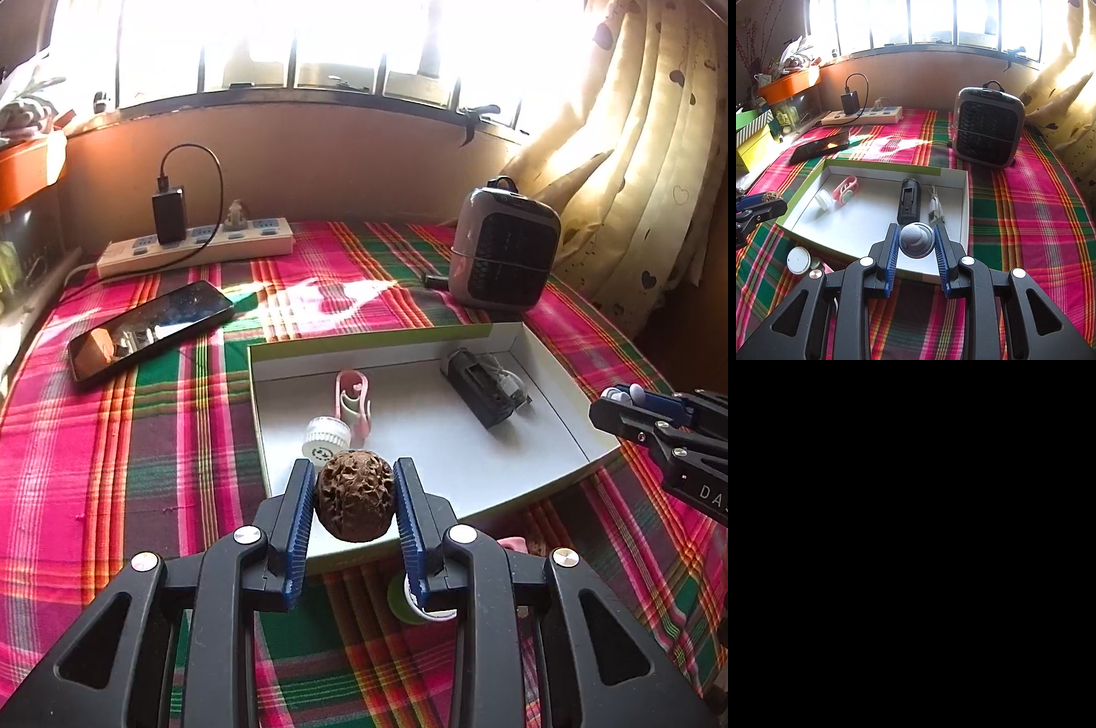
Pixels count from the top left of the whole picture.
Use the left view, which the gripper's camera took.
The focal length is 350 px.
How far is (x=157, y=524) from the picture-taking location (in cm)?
15.6

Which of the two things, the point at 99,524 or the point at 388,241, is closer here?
the point at 99,524

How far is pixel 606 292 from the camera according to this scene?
2.569 feet

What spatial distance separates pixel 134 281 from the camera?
0.336 m

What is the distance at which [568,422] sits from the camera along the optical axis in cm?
25.0

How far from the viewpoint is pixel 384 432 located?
8.97 inches

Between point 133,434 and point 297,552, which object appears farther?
point 133,434

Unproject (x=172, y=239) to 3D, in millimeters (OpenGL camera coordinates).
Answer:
(-234, 157, -362)

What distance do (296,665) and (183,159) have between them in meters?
0.599

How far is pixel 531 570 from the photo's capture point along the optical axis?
0.213ft

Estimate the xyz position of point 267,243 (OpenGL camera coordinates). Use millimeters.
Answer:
(-117, 148, -391)

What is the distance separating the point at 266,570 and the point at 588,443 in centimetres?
26.0

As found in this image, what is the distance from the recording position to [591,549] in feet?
0.570

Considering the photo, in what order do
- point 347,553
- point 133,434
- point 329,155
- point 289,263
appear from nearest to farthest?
point 347,553, point 133,434, point 289,263, point 329,155

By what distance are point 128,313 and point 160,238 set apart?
13.4 centimetres

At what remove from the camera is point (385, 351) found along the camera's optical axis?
0.266m

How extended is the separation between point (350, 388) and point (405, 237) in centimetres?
36.0
